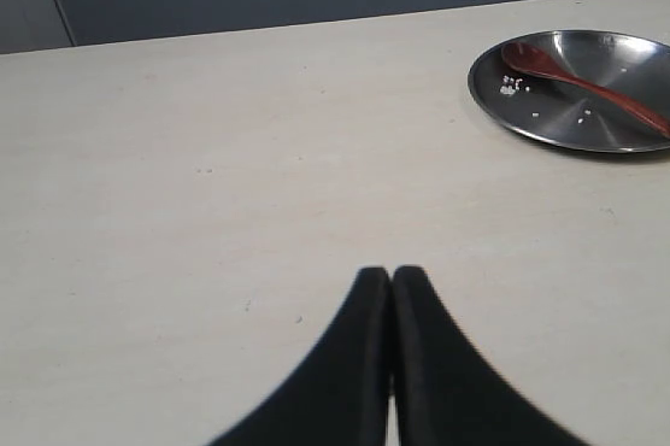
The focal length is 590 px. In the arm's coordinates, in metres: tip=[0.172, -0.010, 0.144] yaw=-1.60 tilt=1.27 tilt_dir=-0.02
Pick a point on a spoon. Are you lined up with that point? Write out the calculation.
Spoon: at (525, 59)
Spot straight below the gripper: below the picture
Error right in the picture ~ 0.121 m
Error up in the picture ~ 0.393 m
Picture right, in the arm's axes = (cos(yaw), sin(yaw)) = (cos(-1.60), sin(-1.60)) = (-0.029, -1.000)
Picture up, in the arm's axes = (-sin(yaw), cos(yaw)) = (1.000, -0.029)
Move = error right * picture right + error up * picture up = 0.121 * (-0.029, -1.000) + 0.393 * (1.000, -0.029) = (0.389, -0.132) m
New position = tip + move = (0.172, -0.010) + (0.389, -0.132) = (0.561, -0.142) m
Distance to move = sqrt(0.389**2 + (-0.132)**2) = 0.411 m
Lined up (within 0.02 m)? 0.411 >= 0.02, so no
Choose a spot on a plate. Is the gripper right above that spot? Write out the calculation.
Plate: at (550, 111)
Spot straight below the gripper: below the picture
Error right in the picture ~ 0.128 m
Error up in the picture ~ 0.321 m
Picture right, in the arm's axes = (cos(yaw), sin(yaw)) = (cos(-1.60), sin(-1.60)) = (-0.029, -1.000)
Picture up, in the arm's axes = (-sin(yaw), cos(yaw)) = (1.000, -0.029)
Move = error right * picture right + error up * picture up = 0.128 * (-0.029, -1.000) + 0.321 * (1.000, -0.029) = (0.317, -0.137) m
New position = tip + move = (0.172, -0.010) + (0.317, -0.137) = (0.489, -0.147) m
Distance to move = sqrt(0.317**2 + (-0.137)**2) = 0.345 m
Lined up (within 0.02 m)? 0.345 >= 0.02, so no
